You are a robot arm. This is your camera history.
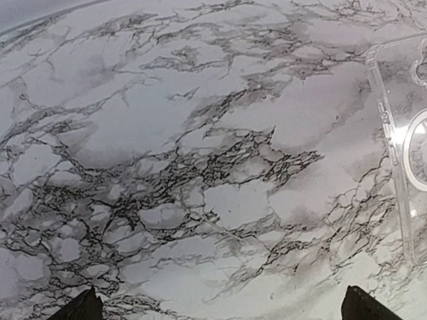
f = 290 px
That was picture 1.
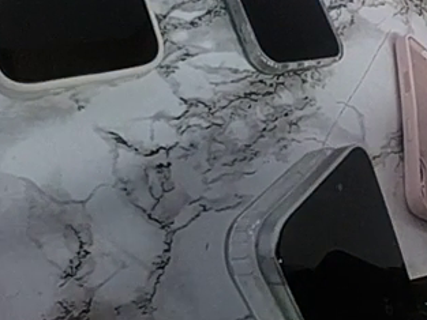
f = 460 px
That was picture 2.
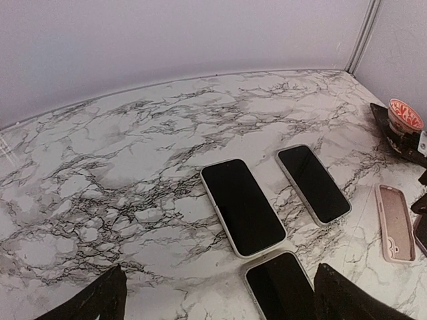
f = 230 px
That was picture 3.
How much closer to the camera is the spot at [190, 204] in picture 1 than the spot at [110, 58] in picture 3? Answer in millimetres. 196 mm.
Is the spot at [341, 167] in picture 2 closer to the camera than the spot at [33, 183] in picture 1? Yes.
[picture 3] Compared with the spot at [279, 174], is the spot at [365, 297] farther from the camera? No.
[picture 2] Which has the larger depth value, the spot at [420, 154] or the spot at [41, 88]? The spot at [420, 154].
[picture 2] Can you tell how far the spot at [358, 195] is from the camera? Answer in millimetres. 162 mm.
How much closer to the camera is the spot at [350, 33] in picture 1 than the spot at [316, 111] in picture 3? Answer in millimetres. 124 mm.
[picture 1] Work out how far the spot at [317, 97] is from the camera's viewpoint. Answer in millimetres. 306 mm.
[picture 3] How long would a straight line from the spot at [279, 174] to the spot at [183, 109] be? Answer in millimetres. 236 mm.
